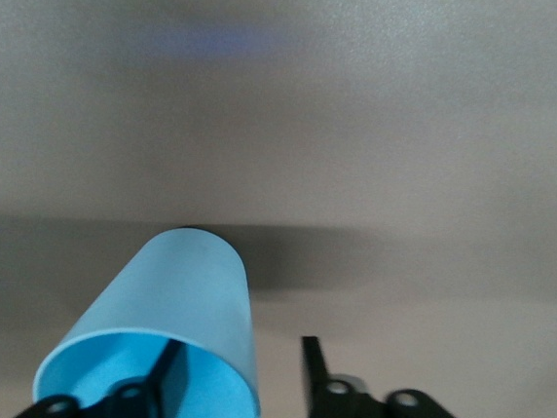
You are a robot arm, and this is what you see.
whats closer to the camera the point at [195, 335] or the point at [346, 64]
It looks like the point at [195, 335] is nearer.
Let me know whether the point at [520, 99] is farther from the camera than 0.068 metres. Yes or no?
yes
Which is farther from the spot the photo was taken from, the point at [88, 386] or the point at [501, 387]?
The point at [501, 387] sits farther back.
